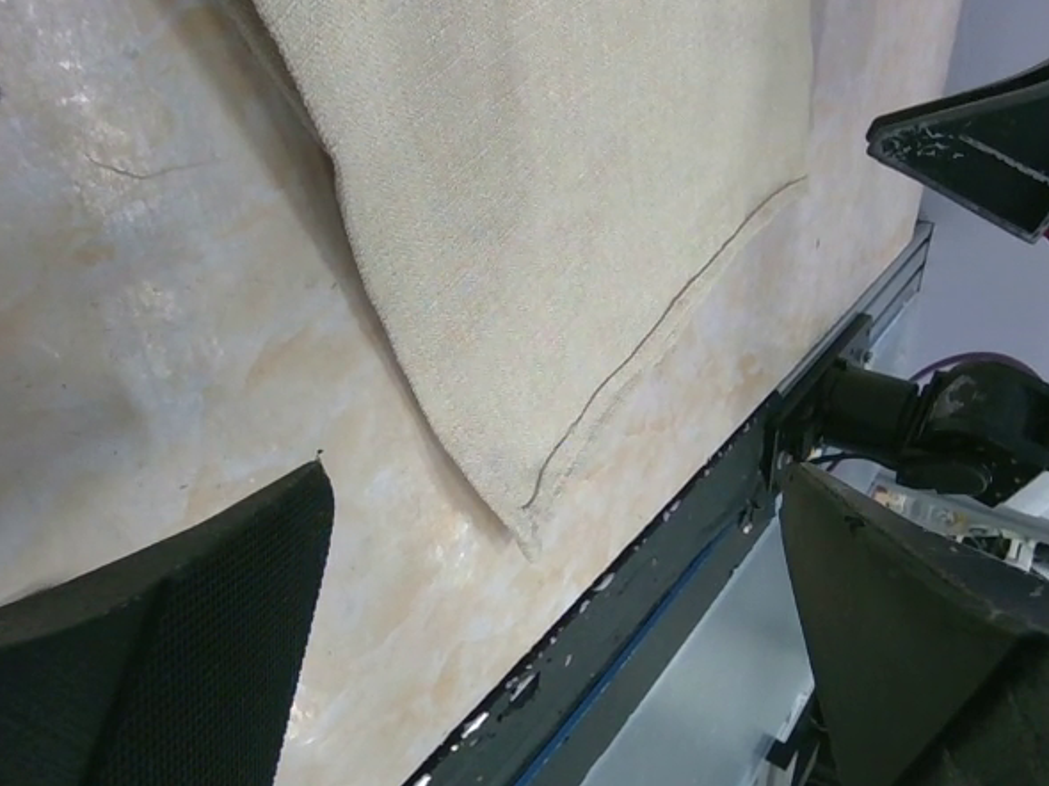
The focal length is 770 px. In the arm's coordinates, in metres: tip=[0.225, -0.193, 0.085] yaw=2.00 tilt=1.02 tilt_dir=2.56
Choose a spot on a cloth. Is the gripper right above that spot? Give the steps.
Cloth: pixel (557, 104)
Where the gripper would land: (312, 391)
Offset right in the picture ≈ 0.095 m
Offset up in the picture ≈ 0.064 m
Picture right, in the arm's axes = (cos(yaw), sin(yaw)) = (cos(2.00), sin(2.00)) = (-0.416, 0.909)
Picture up, in the arm's axes = (-sin(yaw), cos(yaw)) = (-0.909, -0.416)
Move = offset right × picture right + offset up × picture up = 0.095 × (-0.416, 0.909) + 0.064 × (-0.909, -0.416) = (-0.098, 0.060) m
New position = tip + move = (0.225, -0.193) + (-0.098, 0.060) = (0.127, -0.133) m
Distance to move = √((-0.098)² + 0.060²) = 0.115 m
Lined up (within 0.02 m)? 0.115 ≥ 0.02, so no
